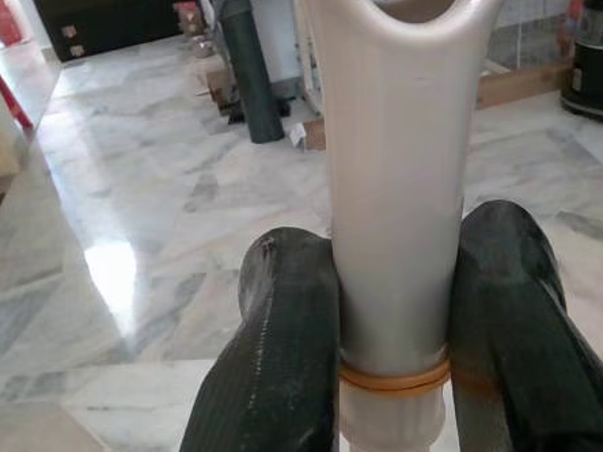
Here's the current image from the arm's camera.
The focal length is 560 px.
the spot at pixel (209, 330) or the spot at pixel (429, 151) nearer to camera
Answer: The closer one is the spot at pixel (429, 151).
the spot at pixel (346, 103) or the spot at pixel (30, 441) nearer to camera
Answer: The closer one is the spot at pixel (346, 103).
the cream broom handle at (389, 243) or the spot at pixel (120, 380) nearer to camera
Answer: The closer one is the cream broom handle at (389, 243).
